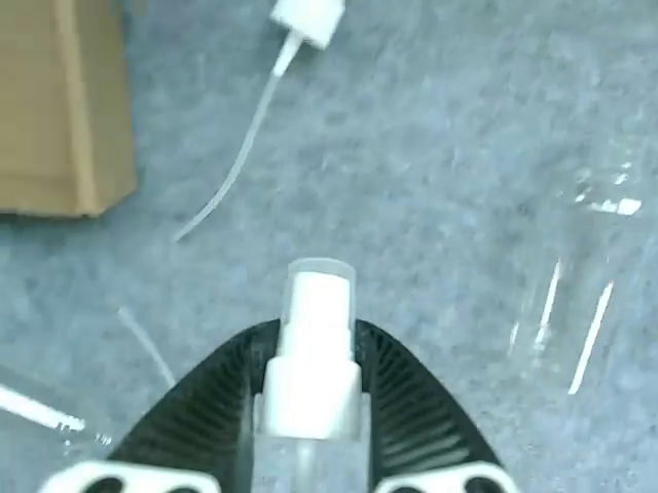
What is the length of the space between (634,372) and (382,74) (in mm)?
191

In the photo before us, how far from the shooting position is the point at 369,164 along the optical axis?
199 mm

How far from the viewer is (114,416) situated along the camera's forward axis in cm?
25.1

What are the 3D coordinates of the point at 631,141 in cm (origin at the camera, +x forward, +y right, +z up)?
(19.4, 12.1, 4.4)

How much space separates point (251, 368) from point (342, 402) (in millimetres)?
22

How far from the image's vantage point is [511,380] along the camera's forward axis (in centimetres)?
23.5

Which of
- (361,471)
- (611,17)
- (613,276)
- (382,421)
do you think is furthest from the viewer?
(361,471)

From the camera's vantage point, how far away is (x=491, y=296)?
0.718 ft

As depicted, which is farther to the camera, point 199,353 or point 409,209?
point 199,353

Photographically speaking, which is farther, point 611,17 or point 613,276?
point 613,276

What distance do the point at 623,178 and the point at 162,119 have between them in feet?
0.646

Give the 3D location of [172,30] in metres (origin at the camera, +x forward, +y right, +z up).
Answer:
(0.184, -0.067, 0.086)

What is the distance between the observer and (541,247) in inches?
8.26

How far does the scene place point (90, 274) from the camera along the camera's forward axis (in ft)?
0.727

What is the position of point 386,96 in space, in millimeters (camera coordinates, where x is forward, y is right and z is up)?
(189, 18, 62)

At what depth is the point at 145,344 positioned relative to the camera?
0.235 meters

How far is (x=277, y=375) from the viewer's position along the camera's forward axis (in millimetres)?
107

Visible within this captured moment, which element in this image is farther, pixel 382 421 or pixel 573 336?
pixel 573 336

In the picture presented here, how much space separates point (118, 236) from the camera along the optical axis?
0.214 m

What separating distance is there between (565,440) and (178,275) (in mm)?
218

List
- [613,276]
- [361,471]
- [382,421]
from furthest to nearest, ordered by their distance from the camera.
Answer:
1. [361,471]
2. [613,276]
3. [382,421]

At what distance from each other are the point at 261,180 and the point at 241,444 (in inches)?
5.36
